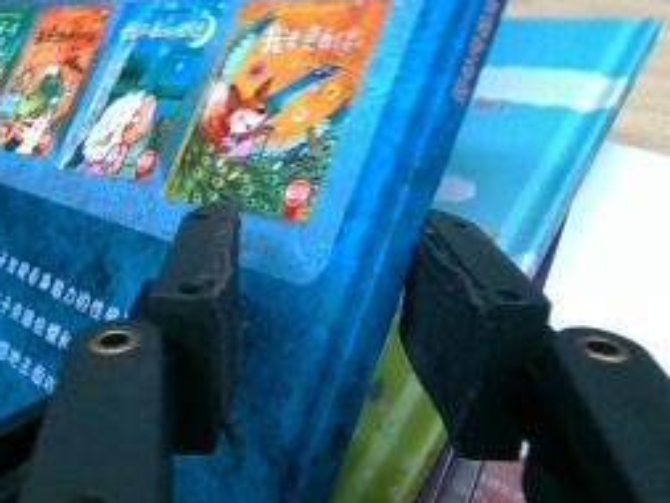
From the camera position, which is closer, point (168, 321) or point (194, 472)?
point (168, 321)

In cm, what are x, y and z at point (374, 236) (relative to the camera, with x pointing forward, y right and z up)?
(9.6, 0.6, 0.2)

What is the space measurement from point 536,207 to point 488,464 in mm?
71

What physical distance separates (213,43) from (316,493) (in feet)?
0.344

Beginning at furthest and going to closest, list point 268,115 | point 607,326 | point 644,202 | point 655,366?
point 644,202 → point 607,326 → point 268,115 → point 655,366

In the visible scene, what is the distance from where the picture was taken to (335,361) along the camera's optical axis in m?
0.093

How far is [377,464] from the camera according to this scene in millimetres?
134

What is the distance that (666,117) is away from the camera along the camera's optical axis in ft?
1.005

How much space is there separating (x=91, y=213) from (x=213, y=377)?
0.086 m

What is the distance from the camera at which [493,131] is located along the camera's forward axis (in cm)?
19.7

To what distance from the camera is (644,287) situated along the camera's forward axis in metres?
0.194

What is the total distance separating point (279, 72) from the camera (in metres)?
0.121

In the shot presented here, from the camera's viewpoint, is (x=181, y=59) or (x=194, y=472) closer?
(x=194, y=472)

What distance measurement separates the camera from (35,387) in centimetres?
13.2

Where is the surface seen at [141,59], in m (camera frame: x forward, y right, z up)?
(0.155, -0.055, 0.054)

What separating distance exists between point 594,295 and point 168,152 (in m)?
0.140

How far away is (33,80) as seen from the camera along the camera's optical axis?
176mm

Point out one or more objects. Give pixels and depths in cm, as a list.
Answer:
- light blue cover (552,115): 19.6 cm
